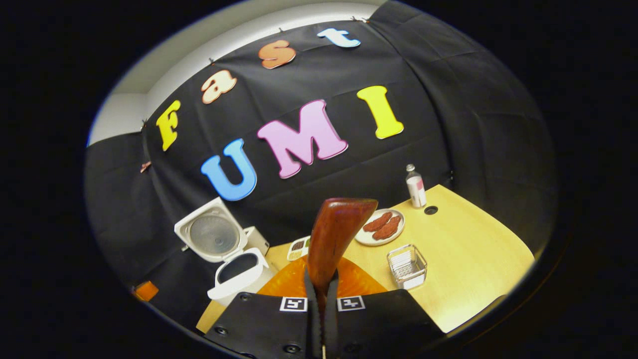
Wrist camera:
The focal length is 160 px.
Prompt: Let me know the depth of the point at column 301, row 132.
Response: 27.0 inches

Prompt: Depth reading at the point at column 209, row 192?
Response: 28.0 inches

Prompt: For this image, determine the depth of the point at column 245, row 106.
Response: 25.3 inches

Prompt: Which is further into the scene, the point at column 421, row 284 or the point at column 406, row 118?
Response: The point at column 406, row 118

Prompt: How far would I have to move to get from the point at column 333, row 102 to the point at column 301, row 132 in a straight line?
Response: 8.5 inches

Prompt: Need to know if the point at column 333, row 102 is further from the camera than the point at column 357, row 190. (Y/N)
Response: N

